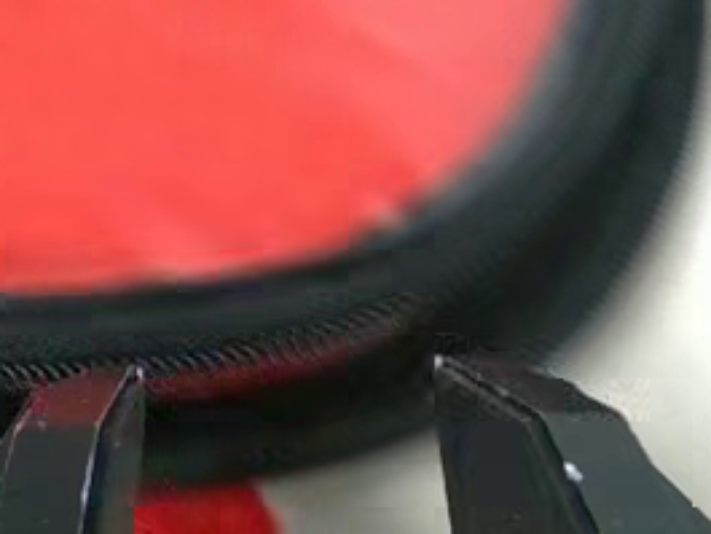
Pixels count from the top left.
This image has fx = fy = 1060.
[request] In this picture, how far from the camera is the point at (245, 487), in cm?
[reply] 12.9
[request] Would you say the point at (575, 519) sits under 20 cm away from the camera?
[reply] yes
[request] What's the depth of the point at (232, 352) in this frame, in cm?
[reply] 11.9
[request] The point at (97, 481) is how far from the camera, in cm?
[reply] 7.2
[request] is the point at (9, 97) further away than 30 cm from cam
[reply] no
